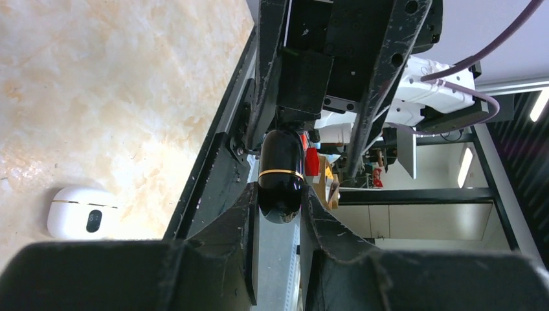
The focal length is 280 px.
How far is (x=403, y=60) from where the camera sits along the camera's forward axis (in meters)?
0.182

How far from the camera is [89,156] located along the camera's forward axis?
258 millimetres

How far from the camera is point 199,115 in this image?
1.425 ft

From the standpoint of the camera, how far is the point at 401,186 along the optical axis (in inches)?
196.51

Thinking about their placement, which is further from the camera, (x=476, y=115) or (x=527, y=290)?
(x=476, y=115)

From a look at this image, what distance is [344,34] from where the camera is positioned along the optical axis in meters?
0.206

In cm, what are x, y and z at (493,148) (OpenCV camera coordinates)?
(334.9, -10.8, 431.8)

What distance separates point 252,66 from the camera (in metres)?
0.642

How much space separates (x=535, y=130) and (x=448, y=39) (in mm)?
3843

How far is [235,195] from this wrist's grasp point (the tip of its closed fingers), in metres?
0.374

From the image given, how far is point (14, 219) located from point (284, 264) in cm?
63.8

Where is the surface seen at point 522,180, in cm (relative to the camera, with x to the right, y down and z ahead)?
(322.9, 33.0, 367.2)

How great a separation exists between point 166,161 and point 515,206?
4.825m

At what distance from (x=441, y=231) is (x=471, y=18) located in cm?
462.1

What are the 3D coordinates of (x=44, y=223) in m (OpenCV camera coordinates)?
(-0.186, 0.054, 0.220)

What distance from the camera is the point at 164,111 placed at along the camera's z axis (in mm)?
358

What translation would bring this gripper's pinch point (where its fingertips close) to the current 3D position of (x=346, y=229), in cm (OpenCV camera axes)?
(2.2, 0.4, -6.0)

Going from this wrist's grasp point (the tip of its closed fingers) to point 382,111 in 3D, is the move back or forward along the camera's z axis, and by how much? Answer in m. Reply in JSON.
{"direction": "forward", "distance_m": 0.057}

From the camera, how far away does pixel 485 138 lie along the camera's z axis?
4.469 meters

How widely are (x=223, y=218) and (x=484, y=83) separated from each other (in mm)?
908

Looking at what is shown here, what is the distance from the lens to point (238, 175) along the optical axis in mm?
527

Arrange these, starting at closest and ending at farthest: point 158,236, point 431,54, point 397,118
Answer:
1. point 158,236
2. point 397,118
3. point 431,54

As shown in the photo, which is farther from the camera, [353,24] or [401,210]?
[401,210]

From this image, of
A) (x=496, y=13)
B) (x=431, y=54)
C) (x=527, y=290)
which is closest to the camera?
(x=527, y=290)

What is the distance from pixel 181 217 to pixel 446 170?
213.04 inches

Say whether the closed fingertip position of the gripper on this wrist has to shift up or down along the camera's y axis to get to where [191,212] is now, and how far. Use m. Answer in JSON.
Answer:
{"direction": "down", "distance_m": 0.063}

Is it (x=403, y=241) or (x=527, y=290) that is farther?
(x=403, y=241)
